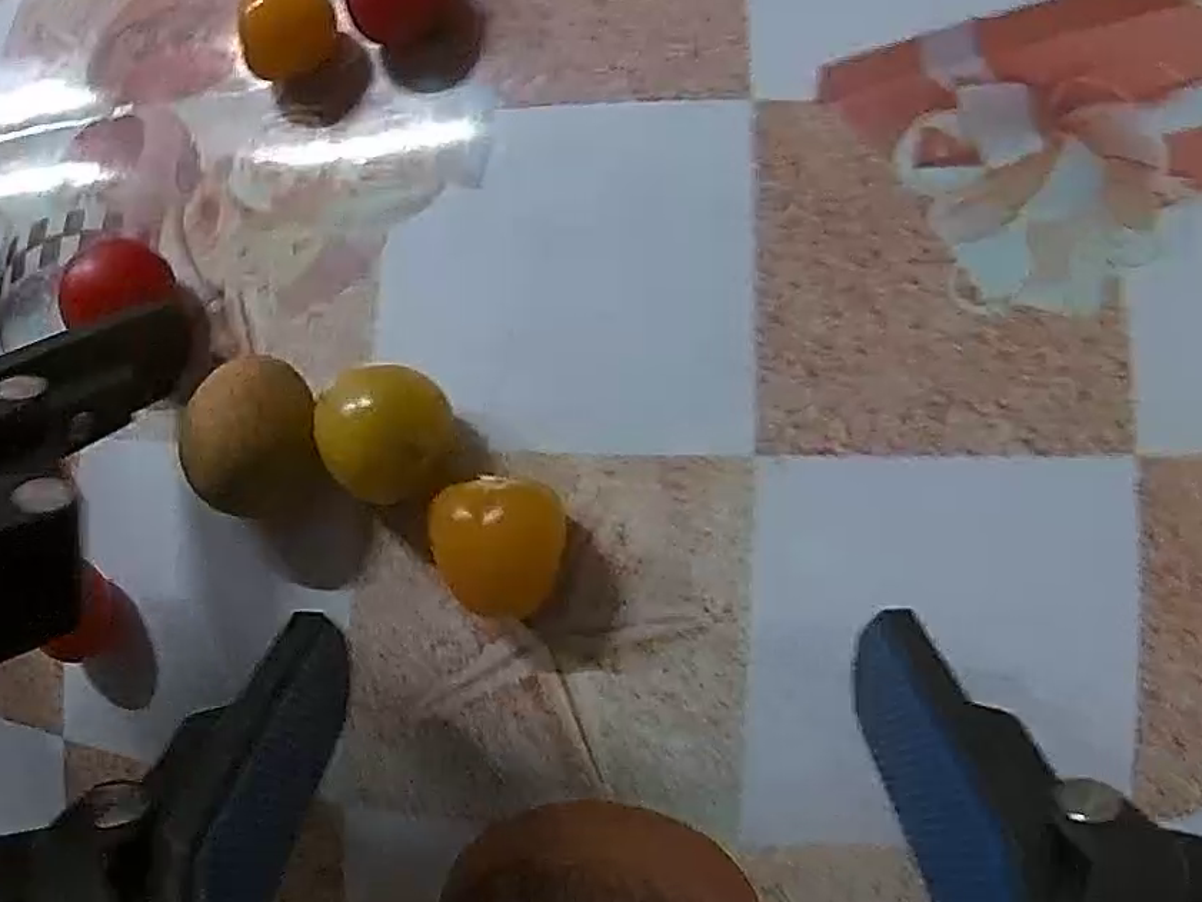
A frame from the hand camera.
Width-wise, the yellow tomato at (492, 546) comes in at 2.1 centimeters.
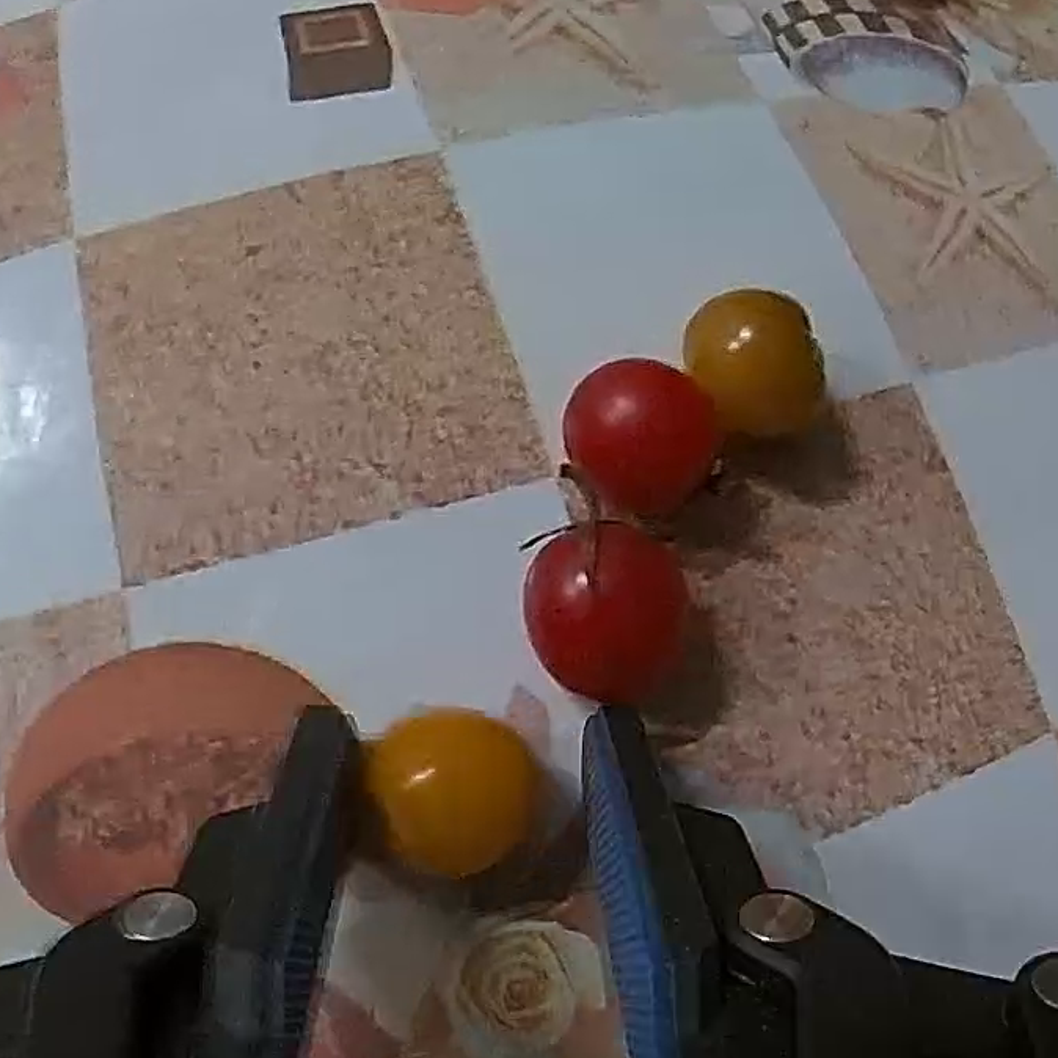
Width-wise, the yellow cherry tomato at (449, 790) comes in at 2.0 centimeters.
